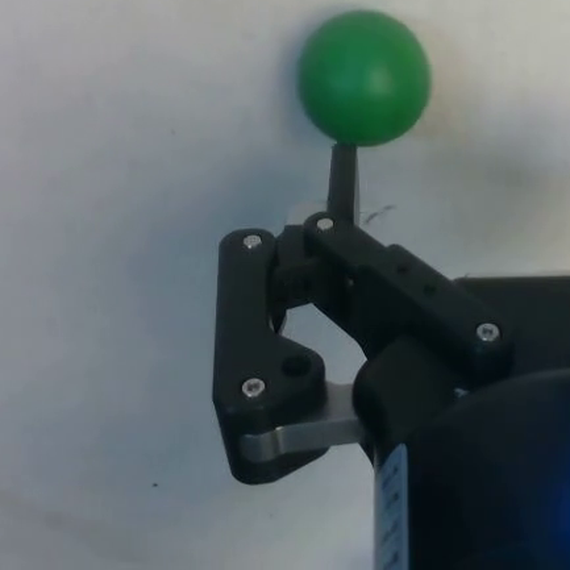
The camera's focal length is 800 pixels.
<question>I'd like to know the width of the green ball. Answer in a sentence.</question>
<answer>The real width of the green ball is roughly 0.042 m.</answer>
<question>Work out how far the green ball is from the camera's viewpoint. Answer in a sentence.</question>
<answer>The camera is separated from the green ball by 0.245 m.</answer>
